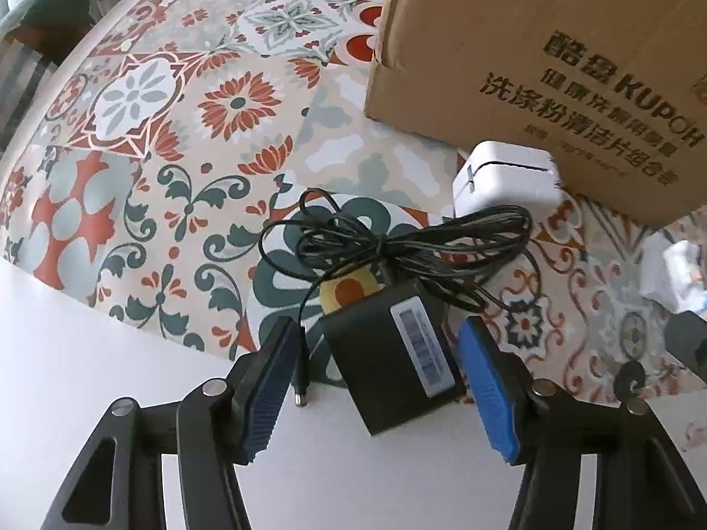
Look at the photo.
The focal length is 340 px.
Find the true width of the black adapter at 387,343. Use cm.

4 centimetres

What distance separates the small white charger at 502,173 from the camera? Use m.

0.13 metres

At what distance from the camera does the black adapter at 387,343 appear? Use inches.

4 inches

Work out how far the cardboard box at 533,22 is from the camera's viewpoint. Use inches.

4 inches

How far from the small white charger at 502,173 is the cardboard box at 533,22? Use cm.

7 centimetres

